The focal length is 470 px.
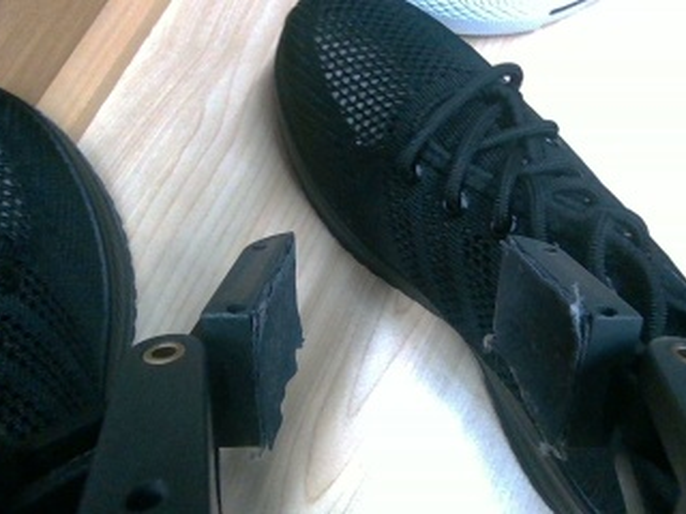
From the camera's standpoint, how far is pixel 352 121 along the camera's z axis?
176mm

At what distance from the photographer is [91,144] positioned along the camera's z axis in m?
0.228

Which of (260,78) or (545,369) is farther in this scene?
(260,78)

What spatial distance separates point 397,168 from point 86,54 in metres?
0.179

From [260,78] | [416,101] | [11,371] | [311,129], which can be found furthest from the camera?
[260,78]

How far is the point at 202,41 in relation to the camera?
0.790 ft

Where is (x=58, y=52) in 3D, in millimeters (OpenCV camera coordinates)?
(-141, -102, 234)

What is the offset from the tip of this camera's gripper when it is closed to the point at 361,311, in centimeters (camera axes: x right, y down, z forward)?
(-0.4, 1.8, 10.2)

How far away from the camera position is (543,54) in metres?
0.243

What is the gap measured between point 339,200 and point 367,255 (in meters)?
0.029

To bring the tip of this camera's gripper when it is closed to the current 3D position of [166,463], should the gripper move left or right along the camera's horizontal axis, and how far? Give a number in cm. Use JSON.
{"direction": "left", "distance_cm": 3.2}

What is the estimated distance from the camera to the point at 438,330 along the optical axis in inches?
8.44

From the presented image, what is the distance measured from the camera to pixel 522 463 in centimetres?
20.0

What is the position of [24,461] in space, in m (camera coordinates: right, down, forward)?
(-0.043, 0.028, 0.064)

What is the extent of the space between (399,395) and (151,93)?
19.0 cm

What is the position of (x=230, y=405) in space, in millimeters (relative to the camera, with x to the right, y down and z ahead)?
(-19, 25, 79)

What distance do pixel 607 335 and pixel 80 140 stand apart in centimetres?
24.1

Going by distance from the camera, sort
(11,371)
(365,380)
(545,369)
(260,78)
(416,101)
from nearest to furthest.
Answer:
1. (545,369)
2. (11,371)
3. (416,101)
4. (365,380)
5. (260,78)

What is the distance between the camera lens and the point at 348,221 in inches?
7.67

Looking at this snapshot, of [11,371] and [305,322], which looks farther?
[305,322]

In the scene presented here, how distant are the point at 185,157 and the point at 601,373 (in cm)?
20.6

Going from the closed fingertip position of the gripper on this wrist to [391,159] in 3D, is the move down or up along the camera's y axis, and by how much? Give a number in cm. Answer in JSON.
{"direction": "up", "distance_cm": 4.2}

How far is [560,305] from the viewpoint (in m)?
0.078

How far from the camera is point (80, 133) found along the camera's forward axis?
0.228 m

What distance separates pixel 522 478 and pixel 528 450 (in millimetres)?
24

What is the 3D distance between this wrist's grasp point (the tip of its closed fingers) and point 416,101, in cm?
8.4

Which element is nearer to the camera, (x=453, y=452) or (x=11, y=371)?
(x=11, y=371)
